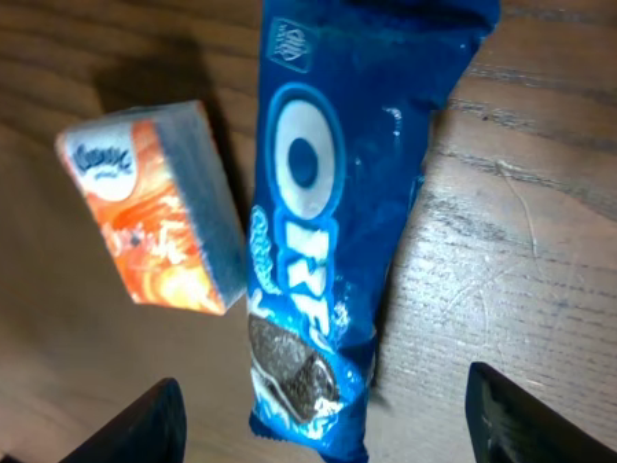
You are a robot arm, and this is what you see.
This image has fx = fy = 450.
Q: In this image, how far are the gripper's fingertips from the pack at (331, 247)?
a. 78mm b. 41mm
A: b.
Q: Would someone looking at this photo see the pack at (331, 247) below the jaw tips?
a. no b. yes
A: a.
